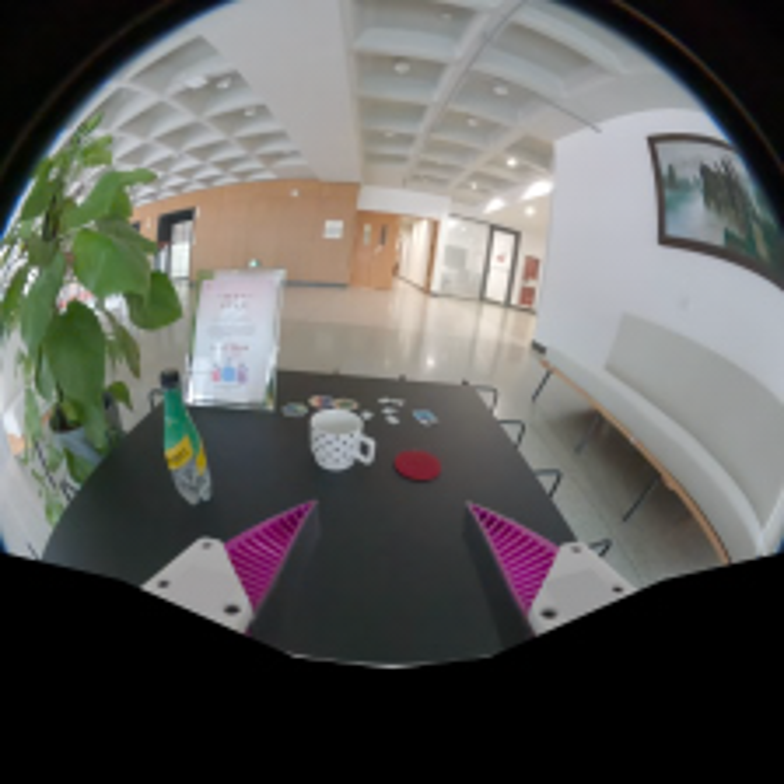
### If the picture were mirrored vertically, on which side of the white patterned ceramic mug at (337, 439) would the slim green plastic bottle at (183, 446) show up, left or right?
left

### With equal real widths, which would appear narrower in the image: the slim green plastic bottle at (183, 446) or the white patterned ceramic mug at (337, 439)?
the white patterned ceramic mug

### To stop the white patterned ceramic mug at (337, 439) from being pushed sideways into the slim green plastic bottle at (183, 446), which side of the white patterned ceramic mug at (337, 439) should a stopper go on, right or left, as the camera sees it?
left

